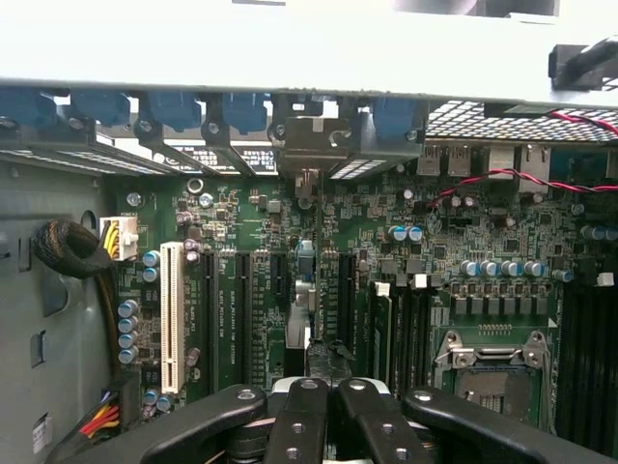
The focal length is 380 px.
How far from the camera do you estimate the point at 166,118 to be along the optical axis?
105 millimetres

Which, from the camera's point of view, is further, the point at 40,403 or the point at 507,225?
the point at 507,225

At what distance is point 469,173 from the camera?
0.710 ft

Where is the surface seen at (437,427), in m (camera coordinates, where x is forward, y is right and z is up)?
(0.091, 0.031, -0.046)

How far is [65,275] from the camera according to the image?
177 mm

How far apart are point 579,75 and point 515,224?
173 millimetres

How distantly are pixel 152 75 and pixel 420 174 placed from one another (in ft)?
0.558

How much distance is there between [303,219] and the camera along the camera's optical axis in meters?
0.228

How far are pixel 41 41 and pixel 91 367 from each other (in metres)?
0.188

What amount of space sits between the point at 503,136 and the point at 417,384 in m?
0.152

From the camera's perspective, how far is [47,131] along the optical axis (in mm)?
113

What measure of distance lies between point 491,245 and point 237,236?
0.156 metres

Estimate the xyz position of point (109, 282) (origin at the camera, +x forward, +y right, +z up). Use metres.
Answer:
(0.217, -0.114, -0.027)

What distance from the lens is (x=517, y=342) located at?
239 millimetres

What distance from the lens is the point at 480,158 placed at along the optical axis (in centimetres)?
21.5

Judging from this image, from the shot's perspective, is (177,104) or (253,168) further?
(253,168)

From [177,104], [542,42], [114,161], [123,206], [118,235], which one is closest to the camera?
[542,42]

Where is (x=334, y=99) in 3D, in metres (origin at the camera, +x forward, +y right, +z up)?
(0.111, 0.008, 0.040)

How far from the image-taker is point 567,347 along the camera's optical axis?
241mm

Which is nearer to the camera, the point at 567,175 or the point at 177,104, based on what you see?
the point at 177,104

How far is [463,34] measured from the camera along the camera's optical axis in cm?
7.7

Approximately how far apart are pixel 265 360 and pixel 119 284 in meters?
0.098

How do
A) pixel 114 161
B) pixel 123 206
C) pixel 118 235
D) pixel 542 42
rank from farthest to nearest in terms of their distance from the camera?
pixel 123 206 > pixel 118 235 > pixel 114 161 > pixel 542 42
